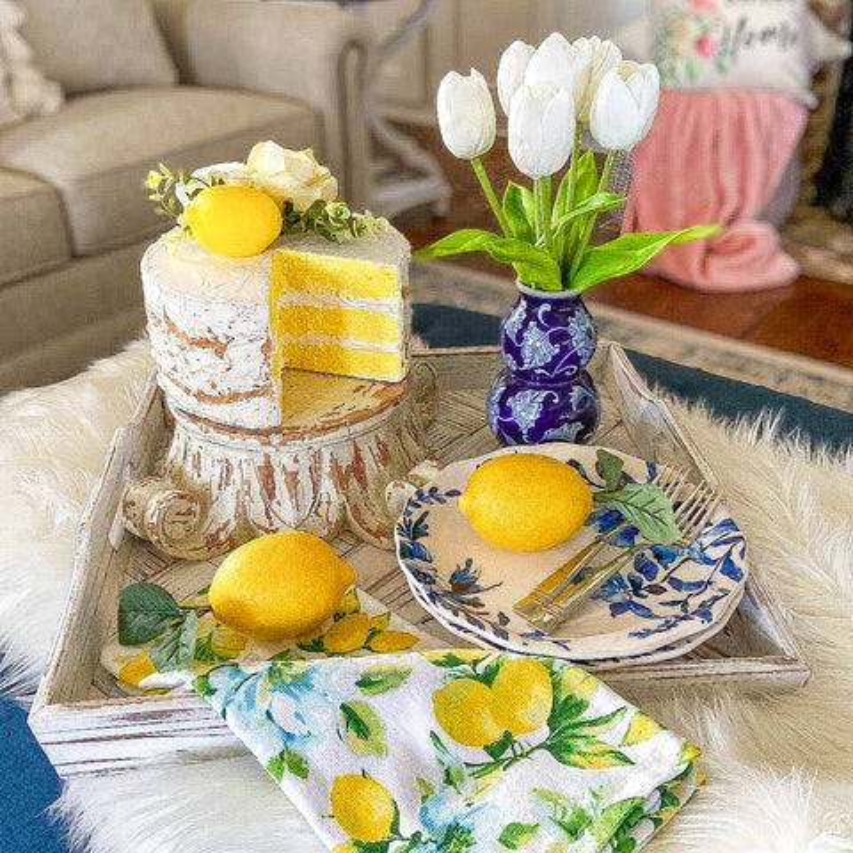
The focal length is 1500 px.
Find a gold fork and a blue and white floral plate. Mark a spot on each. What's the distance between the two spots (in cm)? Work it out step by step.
Gold fork: at (605, 573), depth ≈ 91.1 cm
Blue and white floral plate: at (509, 574), depth ≈ 92.8 cm
Difference across the image ≈ 5.7 cm
Depth difference = 92.8 − 91.1 = 1.7 cm
Total distance = √(difference across the image² + depth difference²) = √(5.7² + 1.7²) = 5.9 cm
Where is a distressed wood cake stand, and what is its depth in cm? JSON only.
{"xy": [286, 468], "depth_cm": 99.6}
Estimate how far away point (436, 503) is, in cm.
97.7
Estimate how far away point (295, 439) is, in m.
0.984
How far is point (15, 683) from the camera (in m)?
0.959
